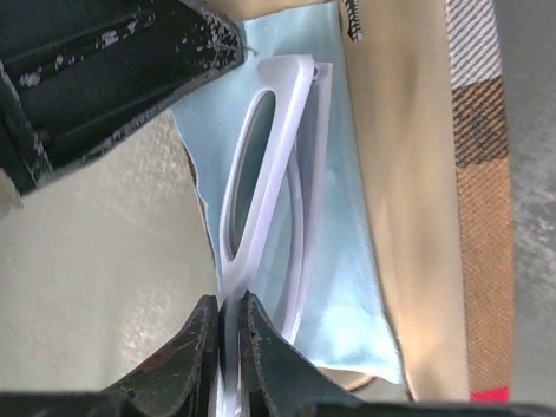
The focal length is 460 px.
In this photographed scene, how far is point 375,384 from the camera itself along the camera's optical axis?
0.198m

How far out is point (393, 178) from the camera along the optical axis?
14.6 cm

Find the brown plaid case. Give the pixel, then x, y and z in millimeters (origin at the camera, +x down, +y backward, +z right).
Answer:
[475,177], at (-8, -126, 52)

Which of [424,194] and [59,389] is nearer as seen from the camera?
[424,194]

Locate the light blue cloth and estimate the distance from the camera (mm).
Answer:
(344, 217), 163 mm

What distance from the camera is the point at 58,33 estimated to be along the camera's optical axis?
105 millimetres

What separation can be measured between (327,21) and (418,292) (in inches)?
3.54

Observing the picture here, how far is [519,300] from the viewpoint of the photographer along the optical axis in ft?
0.567

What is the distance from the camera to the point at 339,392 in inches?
2.99

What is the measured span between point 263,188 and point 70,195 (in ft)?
0.467

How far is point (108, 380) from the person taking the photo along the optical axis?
0.849 ft

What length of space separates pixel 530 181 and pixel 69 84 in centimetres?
14.4

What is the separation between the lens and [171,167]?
19.9 cm

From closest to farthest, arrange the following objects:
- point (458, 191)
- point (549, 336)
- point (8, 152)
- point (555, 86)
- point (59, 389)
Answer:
point (8, 152) < point (458, 191) < point (555, 86) < point (549, 336) < point (59, 389)

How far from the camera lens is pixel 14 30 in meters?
0.097

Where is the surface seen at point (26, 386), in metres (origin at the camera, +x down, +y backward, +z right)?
(0.118, -0.286, -0.167)

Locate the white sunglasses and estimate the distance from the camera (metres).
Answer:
(266, 177), 0.120 metres

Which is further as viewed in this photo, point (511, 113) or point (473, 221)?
point (511, 113)

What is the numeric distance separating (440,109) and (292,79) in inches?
1.56

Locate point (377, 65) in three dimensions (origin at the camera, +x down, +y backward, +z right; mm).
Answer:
(-41, -140, 29)
